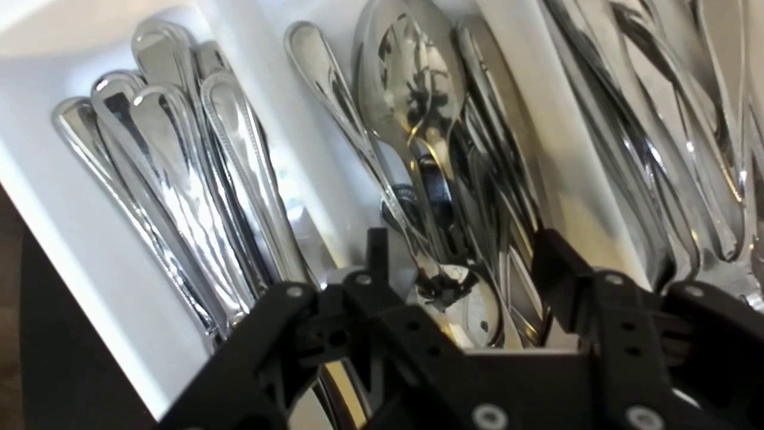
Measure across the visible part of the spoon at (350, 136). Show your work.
Actual size ≈ 13.2 cm
Edges: (285, 39), (458, 299)
Apparent size = sqrt((458 - 285)^2 + (299 - 39)^2) = 312 px
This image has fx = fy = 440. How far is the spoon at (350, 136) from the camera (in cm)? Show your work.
Depth = focal length * actual size / apparent size = 440 * 13.2 / 312 = 18.6 cm
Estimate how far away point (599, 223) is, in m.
0.156
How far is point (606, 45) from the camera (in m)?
0.174
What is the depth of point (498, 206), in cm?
18.6
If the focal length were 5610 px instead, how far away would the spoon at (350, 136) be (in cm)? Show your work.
Depth = focal length * actual size / apparent size = 5610 * 13.2 / 312 = 237.3 cm
